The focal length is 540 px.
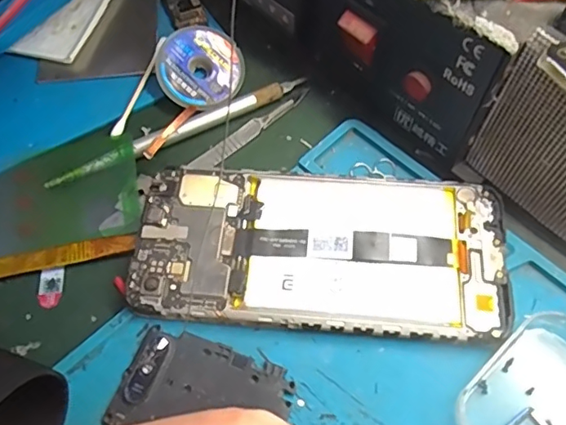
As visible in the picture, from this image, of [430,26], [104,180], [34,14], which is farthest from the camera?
[34,14]

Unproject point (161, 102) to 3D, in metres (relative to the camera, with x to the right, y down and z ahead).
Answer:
(-0.066, -0.060, 0.290)

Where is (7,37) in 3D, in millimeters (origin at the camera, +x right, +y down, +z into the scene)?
(-153, -97, 296)

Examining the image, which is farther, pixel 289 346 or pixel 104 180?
pixel 104 180

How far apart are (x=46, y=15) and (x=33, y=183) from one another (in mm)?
109

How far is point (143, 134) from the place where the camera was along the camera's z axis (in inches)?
10.92

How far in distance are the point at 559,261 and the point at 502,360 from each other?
2.29 inches

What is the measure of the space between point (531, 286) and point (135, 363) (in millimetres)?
172

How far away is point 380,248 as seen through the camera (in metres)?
0.230

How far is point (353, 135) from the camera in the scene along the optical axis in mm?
275

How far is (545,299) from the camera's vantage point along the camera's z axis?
232 millimetres

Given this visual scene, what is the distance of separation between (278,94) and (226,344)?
0.446ft

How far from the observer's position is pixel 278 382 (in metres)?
0.215

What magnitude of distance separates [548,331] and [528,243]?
39mm

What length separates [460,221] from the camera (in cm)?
23.8

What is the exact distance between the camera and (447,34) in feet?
0.674

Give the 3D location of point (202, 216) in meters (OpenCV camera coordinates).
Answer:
(-0.037, 0.002, 0.244)

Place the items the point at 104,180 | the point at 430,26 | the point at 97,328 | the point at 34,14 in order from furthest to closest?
1. the point at 34,14
2. the point at 104,180
3. the point at 97,328
4. the point at 430,26

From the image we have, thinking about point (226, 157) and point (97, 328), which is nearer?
point (97, 328)

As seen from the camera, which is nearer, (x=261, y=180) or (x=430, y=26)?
(x=430, y=26)

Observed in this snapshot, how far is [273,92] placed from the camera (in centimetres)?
28.6

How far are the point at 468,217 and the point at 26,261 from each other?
0.202 metres

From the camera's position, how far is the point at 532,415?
20.5cm
